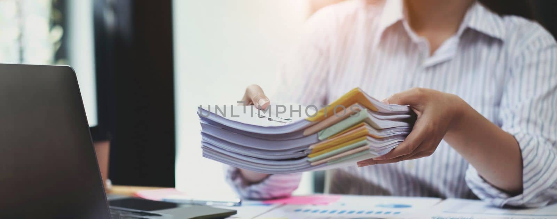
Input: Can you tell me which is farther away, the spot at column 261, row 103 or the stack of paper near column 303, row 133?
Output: spot at column 261, row 103
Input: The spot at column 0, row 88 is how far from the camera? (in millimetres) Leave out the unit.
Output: 906
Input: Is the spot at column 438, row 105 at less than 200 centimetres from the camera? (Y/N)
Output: Y
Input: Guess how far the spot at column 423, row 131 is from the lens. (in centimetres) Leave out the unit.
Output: 104.6
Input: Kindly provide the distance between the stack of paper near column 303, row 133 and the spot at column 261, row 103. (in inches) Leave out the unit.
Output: 8.3
